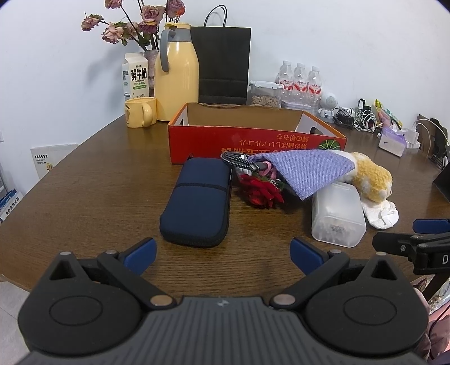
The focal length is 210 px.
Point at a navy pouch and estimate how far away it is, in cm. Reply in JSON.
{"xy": [194, 218], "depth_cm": 21.5}
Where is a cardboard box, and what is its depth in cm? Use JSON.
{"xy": [202, 129], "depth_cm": 32.8}
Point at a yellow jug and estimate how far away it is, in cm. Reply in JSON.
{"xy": [177, 61], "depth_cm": 50.9}
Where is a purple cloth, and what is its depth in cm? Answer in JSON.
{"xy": [308, 170], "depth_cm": 24.7}
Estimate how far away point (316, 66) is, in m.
0.724
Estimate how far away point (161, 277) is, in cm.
17.7
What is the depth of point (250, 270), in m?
0.191
